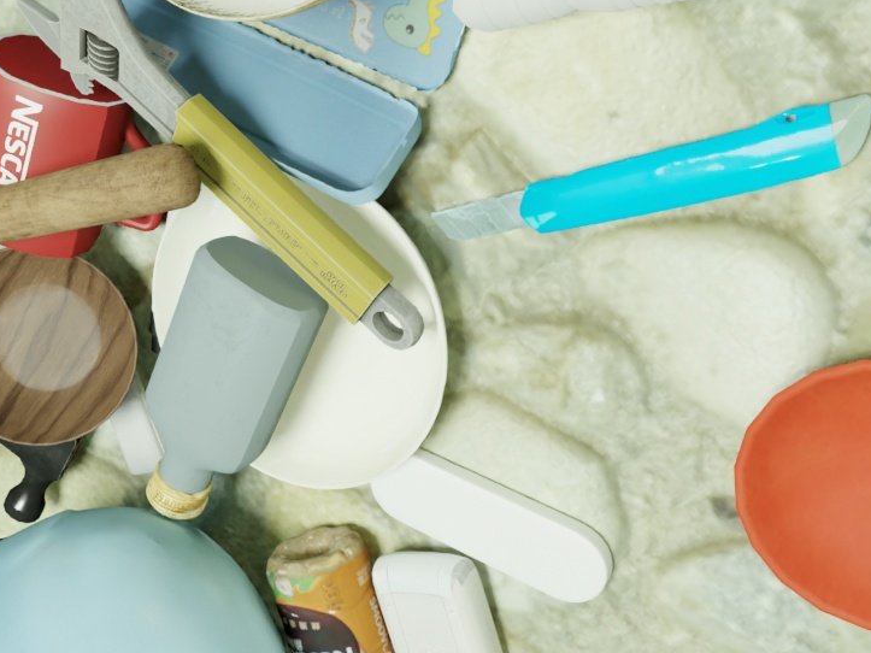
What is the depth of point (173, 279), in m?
0.630
